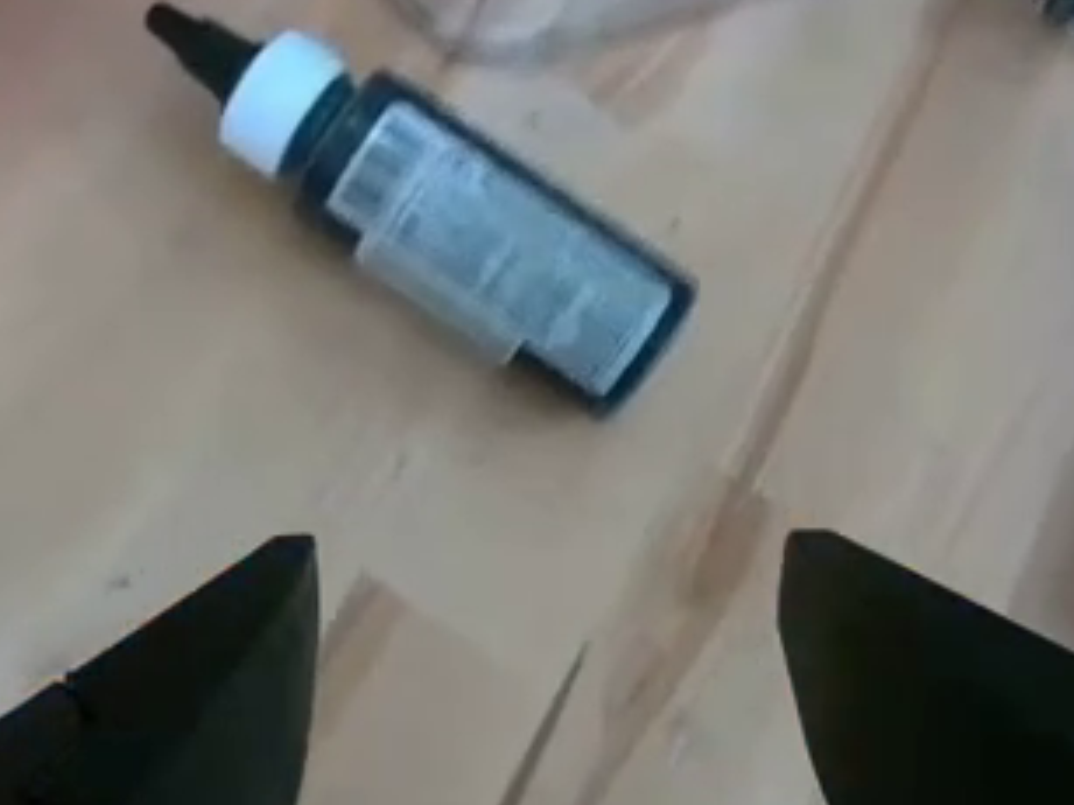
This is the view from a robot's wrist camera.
Which object has less sideways clearance from the picture's left border, the small bottle at (564, 299) or the white ribbed cap at (292, 71)?
Answer: The white ribbed cap.
In the camera's view, which way would the small bottle at (564, 299) need to slide to line up with the white ribbed cap at (292, 71): left or right?
Answer: Left.
